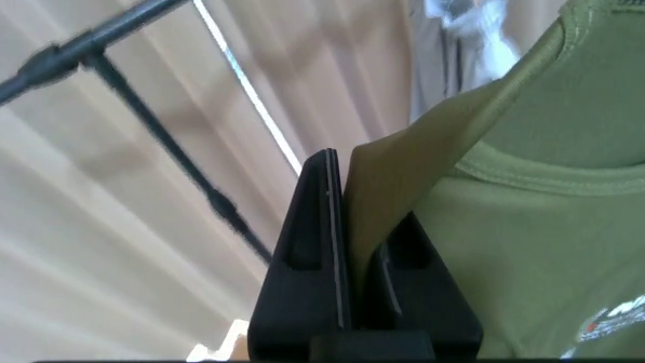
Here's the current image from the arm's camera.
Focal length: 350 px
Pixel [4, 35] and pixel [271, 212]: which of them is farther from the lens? pixel [271, 212]
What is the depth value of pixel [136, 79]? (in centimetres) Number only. 65.1
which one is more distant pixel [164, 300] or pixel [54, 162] pixel [164, 300]
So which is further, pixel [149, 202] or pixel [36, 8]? pixel [149, 202]
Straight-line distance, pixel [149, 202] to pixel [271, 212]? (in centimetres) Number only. 30.9
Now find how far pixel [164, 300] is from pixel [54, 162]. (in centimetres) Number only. 53.3
